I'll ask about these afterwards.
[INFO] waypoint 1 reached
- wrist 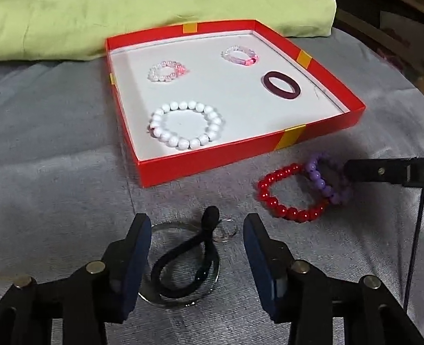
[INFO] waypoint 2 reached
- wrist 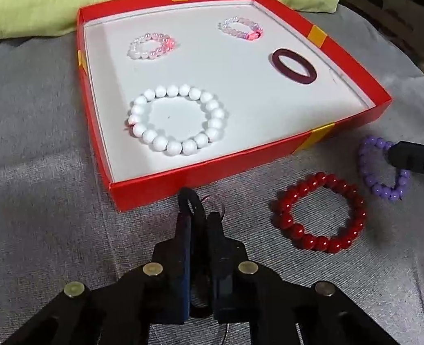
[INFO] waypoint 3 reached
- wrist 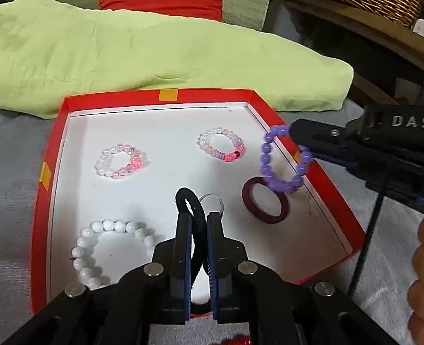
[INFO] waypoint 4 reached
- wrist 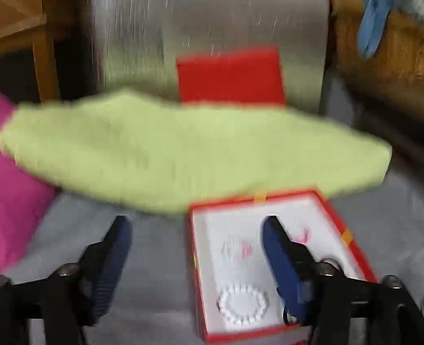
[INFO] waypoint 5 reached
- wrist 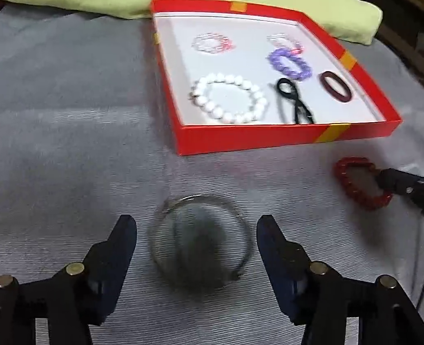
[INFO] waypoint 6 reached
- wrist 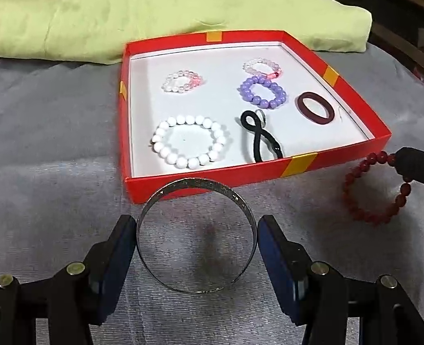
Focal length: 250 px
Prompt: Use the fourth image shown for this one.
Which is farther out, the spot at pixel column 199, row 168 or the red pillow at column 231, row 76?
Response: The red pillow at column 231, row 76.

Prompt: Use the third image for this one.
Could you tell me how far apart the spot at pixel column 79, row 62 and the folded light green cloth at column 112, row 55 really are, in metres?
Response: Around 0.048 m.

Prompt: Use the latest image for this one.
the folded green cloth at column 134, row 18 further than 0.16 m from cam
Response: Yes.

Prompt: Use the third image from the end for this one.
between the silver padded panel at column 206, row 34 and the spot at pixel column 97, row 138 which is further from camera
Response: The silver padded panel at column 206, row 34.

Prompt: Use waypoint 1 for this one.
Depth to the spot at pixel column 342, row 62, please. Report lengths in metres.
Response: Around 0.414 m.

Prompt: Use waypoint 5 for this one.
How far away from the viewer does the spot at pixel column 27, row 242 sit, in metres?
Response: Around 0.123 m.

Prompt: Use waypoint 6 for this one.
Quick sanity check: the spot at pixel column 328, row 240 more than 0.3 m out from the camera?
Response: No.

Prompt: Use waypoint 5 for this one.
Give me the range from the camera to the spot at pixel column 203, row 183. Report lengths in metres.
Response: Around 0.175 m.

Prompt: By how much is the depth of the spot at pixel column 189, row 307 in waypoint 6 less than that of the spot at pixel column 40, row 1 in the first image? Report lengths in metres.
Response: 0.122 m.

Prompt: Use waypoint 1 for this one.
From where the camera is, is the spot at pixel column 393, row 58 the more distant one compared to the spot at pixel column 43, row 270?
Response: Yes.

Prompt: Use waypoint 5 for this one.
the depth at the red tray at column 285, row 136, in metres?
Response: Around 0.195 m.

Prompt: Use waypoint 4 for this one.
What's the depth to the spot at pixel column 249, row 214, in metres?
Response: Around 0.477 m.

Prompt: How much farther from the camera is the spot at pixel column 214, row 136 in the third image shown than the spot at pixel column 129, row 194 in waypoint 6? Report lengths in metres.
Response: 0.116 m.

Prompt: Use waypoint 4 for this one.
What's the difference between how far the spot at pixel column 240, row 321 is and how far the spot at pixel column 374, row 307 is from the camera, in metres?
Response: Around 0.229 m.

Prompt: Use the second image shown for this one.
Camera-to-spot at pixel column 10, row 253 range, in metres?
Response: Around 0.110 m.

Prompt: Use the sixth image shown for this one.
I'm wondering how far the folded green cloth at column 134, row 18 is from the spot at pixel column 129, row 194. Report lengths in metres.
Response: Around 0.296 m.

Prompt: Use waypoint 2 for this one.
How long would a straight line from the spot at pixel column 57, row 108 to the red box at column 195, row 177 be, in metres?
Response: Around 0.137 m.

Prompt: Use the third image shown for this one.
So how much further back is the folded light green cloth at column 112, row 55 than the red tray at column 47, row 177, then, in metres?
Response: Around 0.110 m.

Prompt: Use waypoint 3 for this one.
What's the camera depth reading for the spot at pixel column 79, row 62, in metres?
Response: Around 0.272 m.

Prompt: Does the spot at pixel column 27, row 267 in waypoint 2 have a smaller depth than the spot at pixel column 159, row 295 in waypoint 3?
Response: No.

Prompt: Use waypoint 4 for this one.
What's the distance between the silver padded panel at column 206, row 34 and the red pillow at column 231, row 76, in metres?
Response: Around 0.198 m.

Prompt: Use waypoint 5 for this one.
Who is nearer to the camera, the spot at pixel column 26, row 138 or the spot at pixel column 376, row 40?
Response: The spot at pixel column 26, row 138.

